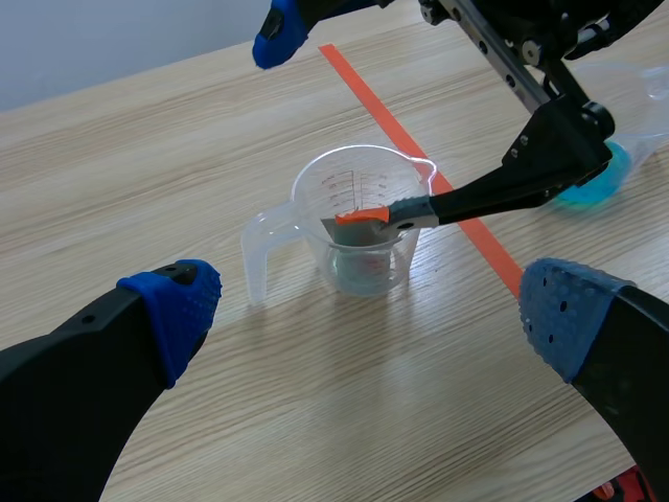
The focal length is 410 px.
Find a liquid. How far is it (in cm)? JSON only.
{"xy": [607, 183], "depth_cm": 33.9}
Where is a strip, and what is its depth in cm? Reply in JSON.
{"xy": [482, 237], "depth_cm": 35.2}
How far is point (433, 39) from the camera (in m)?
0.530
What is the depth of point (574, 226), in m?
0.353
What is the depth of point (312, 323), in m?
0.317
